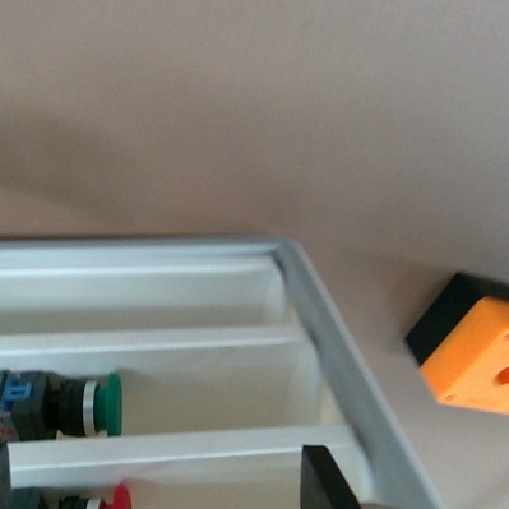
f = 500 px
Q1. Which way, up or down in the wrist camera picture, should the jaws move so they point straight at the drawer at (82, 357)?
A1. Up.

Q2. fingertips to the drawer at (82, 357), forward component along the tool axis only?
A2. 9.5 centimeters.

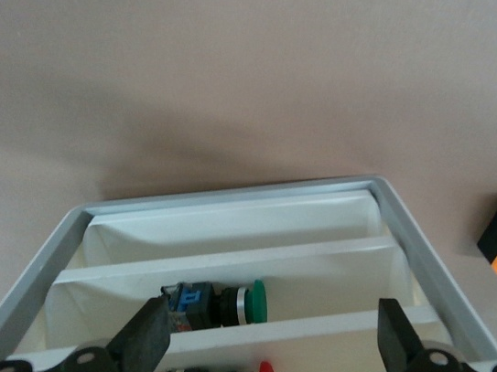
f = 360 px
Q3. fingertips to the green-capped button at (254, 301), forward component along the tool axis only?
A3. 8.3 centimeters.

